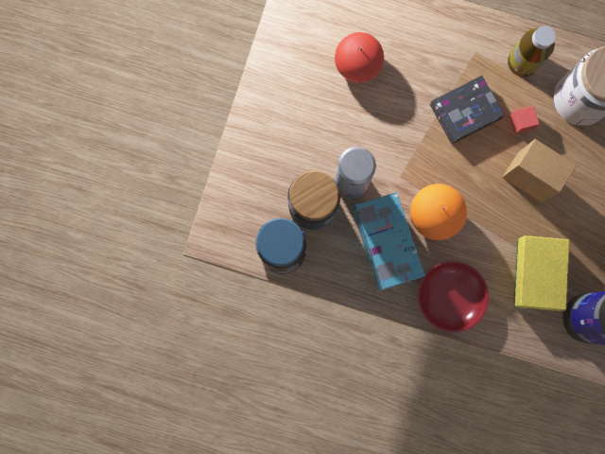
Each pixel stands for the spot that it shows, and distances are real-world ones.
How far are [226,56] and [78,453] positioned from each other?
1.094 meters

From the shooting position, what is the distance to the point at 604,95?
1.125 meters

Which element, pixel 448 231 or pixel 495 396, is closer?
pixel 448 231

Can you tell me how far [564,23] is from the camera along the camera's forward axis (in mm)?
2153

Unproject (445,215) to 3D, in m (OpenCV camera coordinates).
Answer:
(0.208, -0.017, 1.163)

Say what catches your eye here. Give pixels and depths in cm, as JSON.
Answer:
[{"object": "box", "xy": [539, 171], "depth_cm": 115.4}, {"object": "bottle", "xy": [531, 51], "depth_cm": 117.9}]

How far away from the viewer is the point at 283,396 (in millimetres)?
2033

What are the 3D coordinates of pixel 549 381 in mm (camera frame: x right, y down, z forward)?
(629, 393, 2038)

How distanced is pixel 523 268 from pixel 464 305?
10.4cm

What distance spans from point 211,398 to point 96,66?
3.036ft

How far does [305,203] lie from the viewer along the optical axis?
1.140 meters

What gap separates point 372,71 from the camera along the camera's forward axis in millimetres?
1215

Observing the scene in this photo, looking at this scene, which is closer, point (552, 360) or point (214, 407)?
point (552, 360)

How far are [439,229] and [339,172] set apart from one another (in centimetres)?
17.5

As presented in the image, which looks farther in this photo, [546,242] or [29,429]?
[29,429]

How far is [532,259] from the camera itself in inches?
47.02

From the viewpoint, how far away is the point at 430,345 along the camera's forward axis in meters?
2.049

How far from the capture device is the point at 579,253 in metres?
1.234
